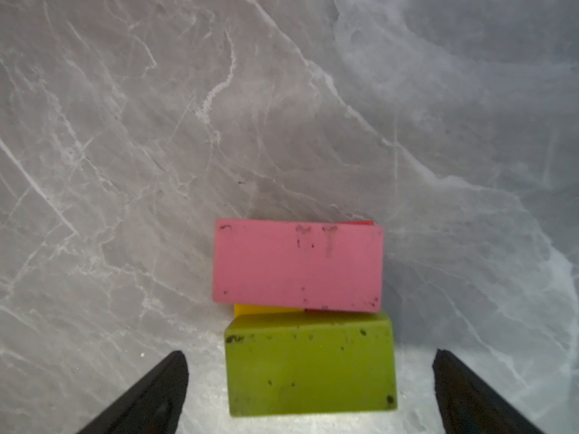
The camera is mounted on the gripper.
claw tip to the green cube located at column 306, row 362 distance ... 0.3 in
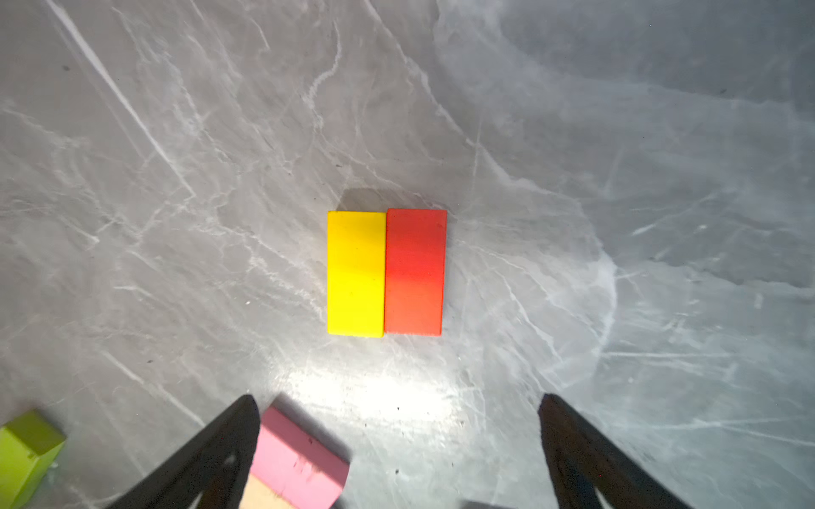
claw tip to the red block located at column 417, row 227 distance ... 3.0 in
